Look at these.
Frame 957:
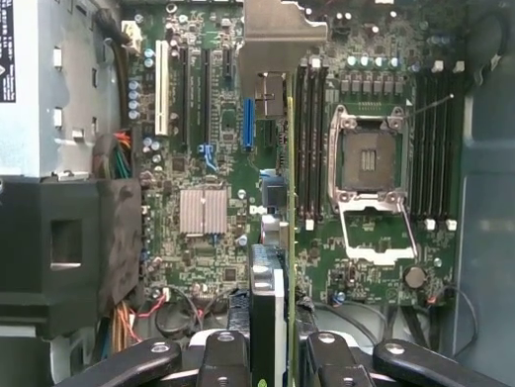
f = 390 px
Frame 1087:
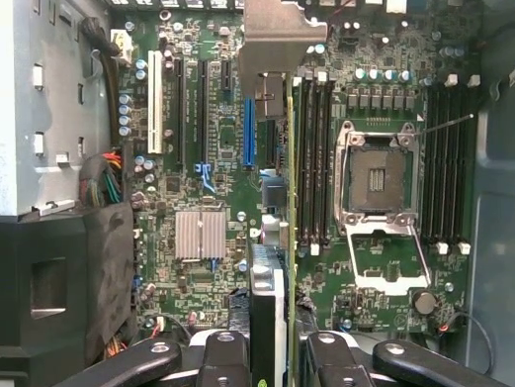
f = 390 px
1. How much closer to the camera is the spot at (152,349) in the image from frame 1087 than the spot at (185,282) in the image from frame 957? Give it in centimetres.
28.3 centimeters.
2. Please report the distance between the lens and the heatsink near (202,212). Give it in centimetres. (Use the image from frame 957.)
37.3 centimeters.
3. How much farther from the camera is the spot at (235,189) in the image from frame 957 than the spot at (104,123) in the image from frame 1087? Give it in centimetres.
5.1 centimeters.
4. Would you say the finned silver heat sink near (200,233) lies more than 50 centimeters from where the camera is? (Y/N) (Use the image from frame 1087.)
N.
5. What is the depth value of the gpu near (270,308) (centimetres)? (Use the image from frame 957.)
12.3 centimeters.
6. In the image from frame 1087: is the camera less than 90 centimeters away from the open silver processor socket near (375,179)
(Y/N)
Y.
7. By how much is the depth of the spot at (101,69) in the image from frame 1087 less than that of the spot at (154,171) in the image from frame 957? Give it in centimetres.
7.1 centimeters.
